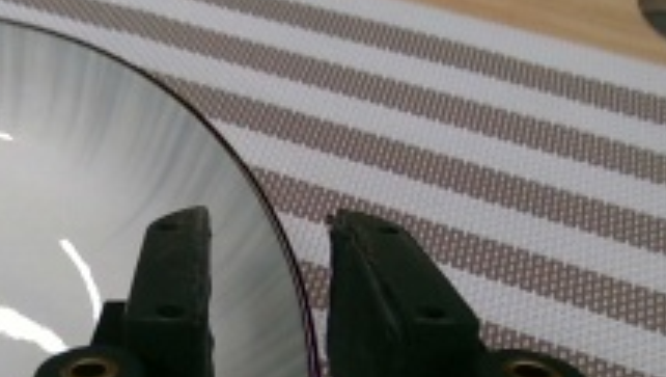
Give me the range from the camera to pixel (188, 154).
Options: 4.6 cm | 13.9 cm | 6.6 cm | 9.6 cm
13.9 cm
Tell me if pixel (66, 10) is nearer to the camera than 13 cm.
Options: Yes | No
No
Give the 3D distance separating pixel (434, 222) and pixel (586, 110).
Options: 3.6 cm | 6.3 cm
6.3 cm
